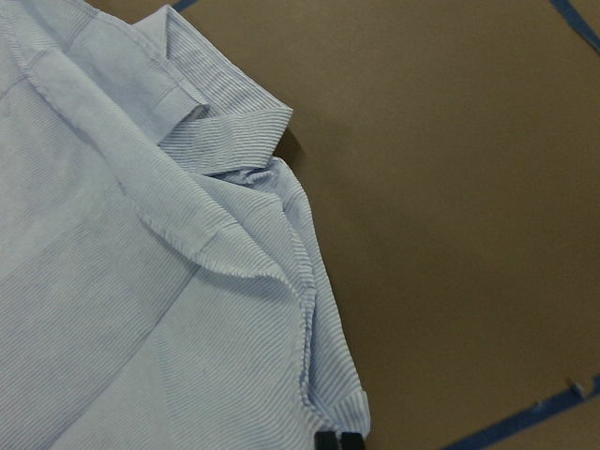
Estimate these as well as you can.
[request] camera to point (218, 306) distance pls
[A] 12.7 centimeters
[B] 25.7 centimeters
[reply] [B] 25.7 centimeters
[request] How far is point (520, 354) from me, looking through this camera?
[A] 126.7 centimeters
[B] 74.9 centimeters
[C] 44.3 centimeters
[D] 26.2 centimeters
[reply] [D] 26.2 centimeters
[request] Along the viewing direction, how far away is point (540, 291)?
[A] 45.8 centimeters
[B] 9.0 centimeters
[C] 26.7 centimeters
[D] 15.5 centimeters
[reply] [C] 26.7 centimeters
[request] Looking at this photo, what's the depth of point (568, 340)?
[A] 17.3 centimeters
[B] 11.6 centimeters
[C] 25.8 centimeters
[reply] [C] 25.8 centimeters
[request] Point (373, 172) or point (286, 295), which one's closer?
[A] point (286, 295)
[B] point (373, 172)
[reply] [A] point (286, 295)
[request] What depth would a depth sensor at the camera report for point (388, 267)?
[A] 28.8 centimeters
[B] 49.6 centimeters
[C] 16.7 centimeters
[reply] [A] 28.8 centimeters
